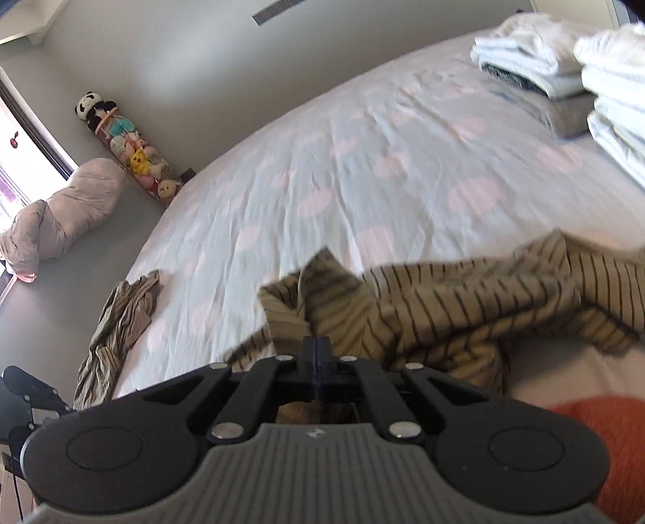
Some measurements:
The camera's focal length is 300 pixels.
Give the 3D distance separating point column 75, row 309 and point column 82, row 101.
156.3 centimetres.

Give the 3D distance separating the shirt at column 464, row 310 and the brown garment at column 120, row 318.
69.9 centimetres.

Give the 3D distance separating point column 253, row 50 and the bed at column 363, row 161.
152.8 centimetres.

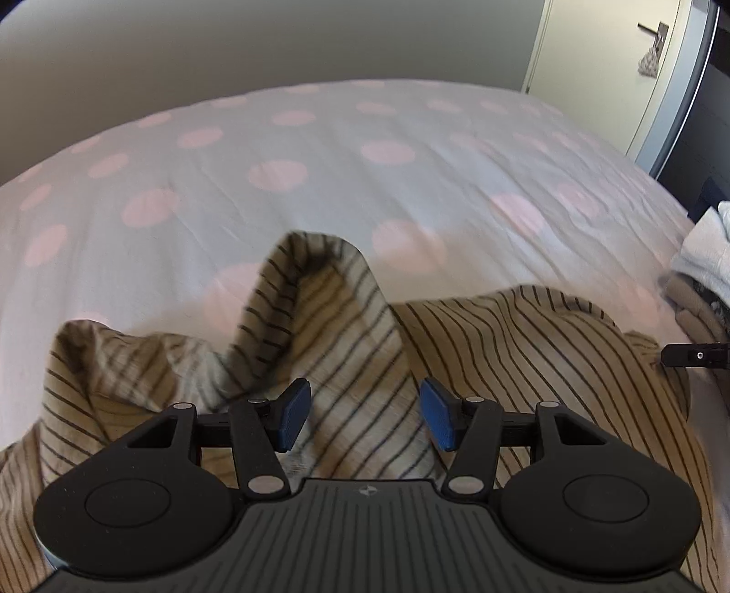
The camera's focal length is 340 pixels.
Give the 3D distance separating the tan striped garment at column 524, row 346 and point column 513, row 113.
60.5 centimetres.

Give the 3D distance separating point column 374, row 49 and point column 431, row 22.
28.2 centimetres.

Give the 3D distance separating point column 171, row 127 and point column 606, row 127.
174.8 centimetres.

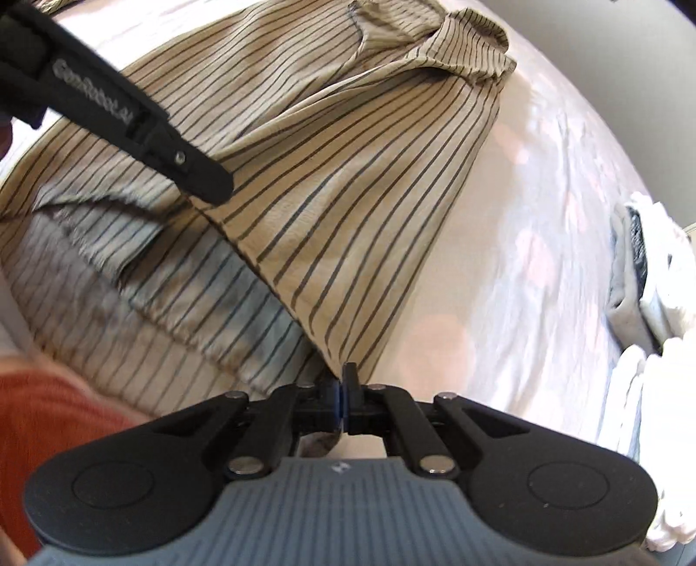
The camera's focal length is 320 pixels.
Give the 3D distance separating point column 456, row 200 and point column 302, row 266.
15.2 centimetres.

Give the 3D distance separating point column 494, row 466 and point column 171, row 47.
34.3 centimetres.

Give the 3D distance separating point column 281, row 190 and point column 202, row 417.
14.9 centimetres.

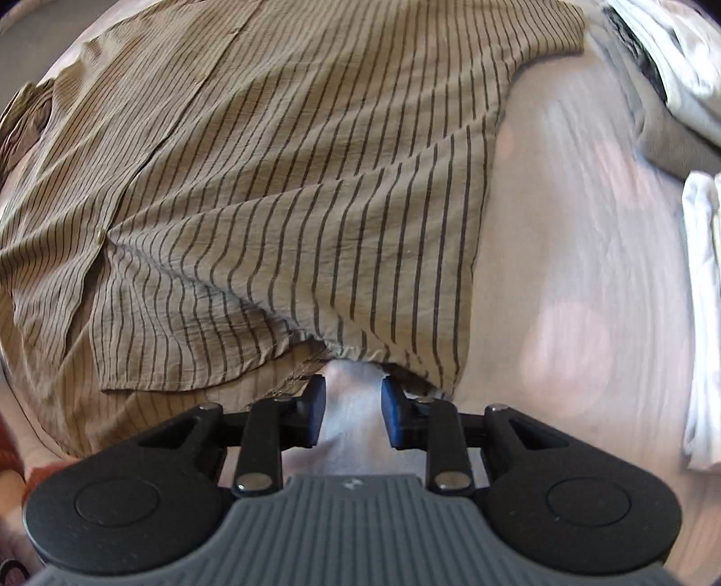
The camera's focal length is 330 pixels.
Give the 3D distance separating point column 313, row 354 and point column 175, row 244.
12.0 centimetres.

Give the 3D distance separating point column 353, row 109 and the white bed sheet at column 585, row 271.
20.7 centimetres.

Give the 3D distance separating point column 298, row 236 and point column 183, row 376.
11.4 centimetres.

